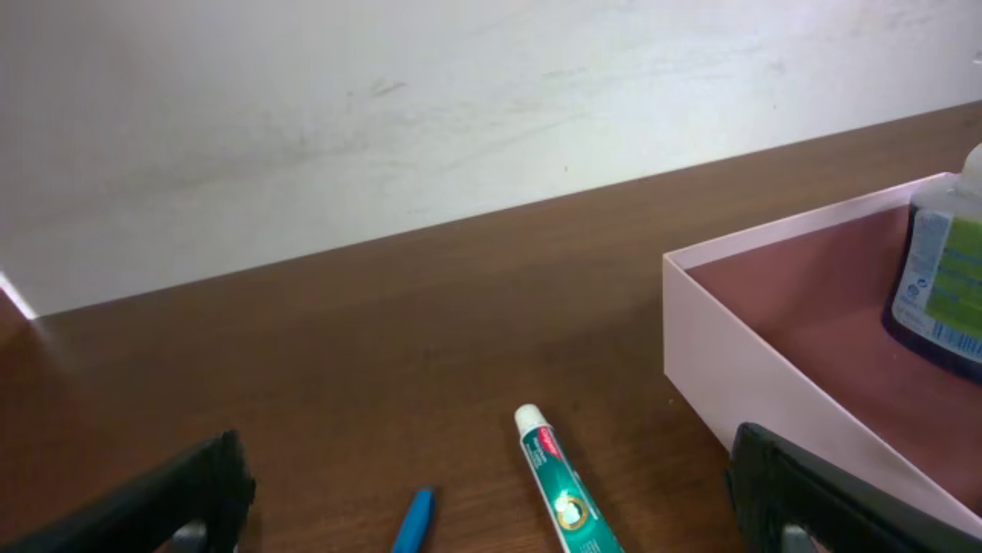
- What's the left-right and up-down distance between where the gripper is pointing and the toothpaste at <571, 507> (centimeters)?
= 3.9 right / 13.6 down
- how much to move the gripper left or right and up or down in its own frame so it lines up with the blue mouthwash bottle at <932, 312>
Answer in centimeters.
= 25.3 right / 7.0 down
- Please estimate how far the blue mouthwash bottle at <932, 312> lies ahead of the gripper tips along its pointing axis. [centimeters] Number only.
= 17.6
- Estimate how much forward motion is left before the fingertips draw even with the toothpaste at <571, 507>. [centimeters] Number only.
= 9.8
